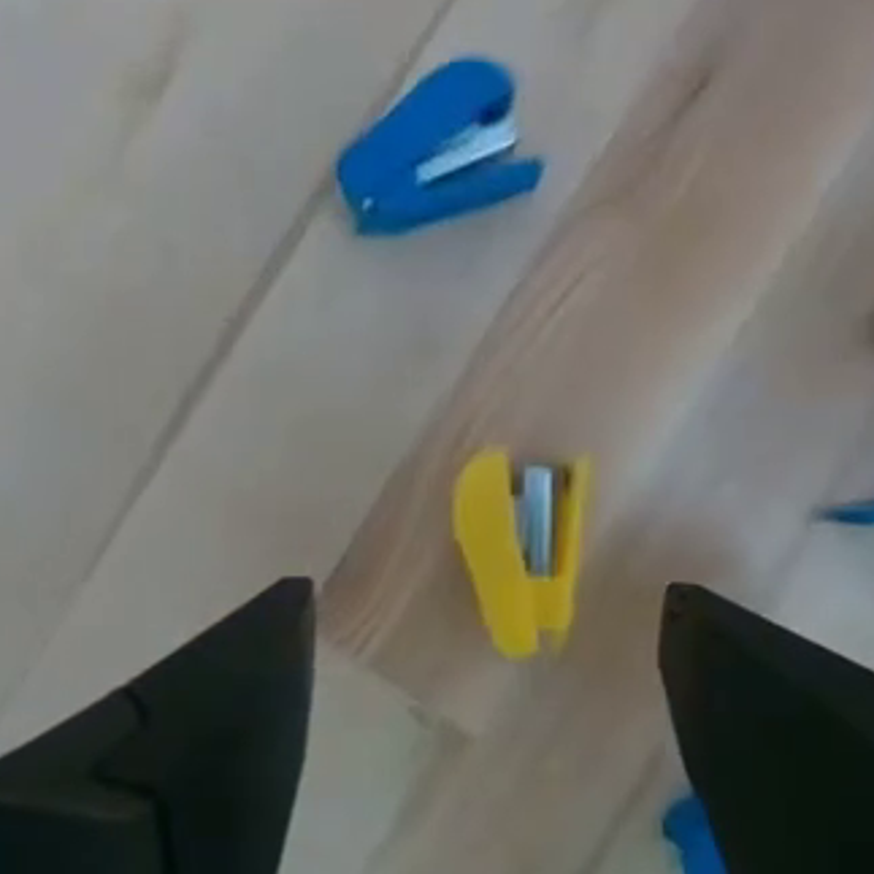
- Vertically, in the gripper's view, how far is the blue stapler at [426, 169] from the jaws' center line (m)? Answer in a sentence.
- Nudge it 0.050m up.
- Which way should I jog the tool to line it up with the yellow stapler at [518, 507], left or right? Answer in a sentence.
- It's right for the yellow stapler at [518, 507].
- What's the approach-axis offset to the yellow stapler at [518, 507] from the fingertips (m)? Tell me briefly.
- Roughly 0.061m.
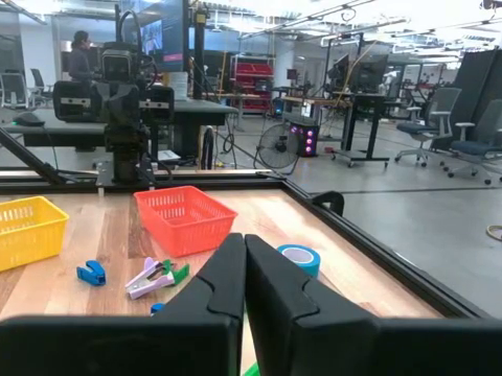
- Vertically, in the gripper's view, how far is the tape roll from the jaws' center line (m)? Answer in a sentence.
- Nudge it 0.192m down.
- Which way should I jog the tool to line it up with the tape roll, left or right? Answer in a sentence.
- It's right for the tape roll.
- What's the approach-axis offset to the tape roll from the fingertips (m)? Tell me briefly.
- Roughly 0.305m.
